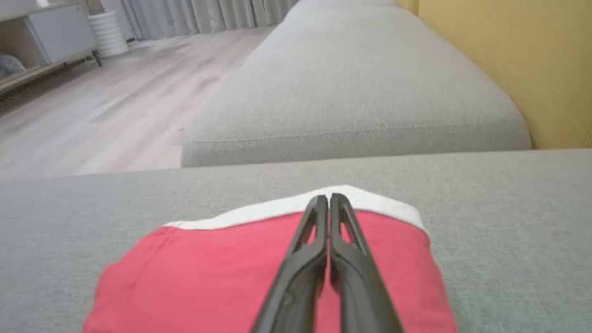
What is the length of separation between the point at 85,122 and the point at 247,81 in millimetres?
1391

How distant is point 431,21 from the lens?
1051mm

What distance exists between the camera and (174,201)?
0.292 meters

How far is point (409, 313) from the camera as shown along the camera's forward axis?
0.394 feet

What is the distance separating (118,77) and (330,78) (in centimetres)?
223.4

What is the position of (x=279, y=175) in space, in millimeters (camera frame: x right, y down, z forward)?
(-16, 9, 307)

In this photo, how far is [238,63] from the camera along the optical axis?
2196 mm

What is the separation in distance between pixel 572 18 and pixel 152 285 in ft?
1.763

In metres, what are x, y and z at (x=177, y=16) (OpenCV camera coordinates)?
(-1.210, -1.549, 3.389)

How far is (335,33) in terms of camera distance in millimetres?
853

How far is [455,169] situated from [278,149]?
261 mm

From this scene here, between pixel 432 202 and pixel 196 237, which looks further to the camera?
pixel 432 202

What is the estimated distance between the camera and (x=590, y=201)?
0.209 meters

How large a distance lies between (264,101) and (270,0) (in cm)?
310.3

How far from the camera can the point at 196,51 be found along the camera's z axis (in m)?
2.687

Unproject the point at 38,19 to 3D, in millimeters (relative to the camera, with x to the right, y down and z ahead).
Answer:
(-1673, -956, 2165)

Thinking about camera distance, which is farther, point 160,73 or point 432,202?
point 160,73

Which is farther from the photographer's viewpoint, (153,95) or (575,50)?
(153,95)

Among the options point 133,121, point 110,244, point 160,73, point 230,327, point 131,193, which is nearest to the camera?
point 230,327

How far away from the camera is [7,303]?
0.211 meters

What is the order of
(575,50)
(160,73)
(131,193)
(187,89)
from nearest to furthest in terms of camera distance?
1. (131,193)
2. (575,50)
3. (187,89)
4. (160,73)

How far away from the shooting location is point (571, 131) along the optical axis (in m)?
0.390

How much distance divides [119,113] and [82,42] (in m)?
1.260
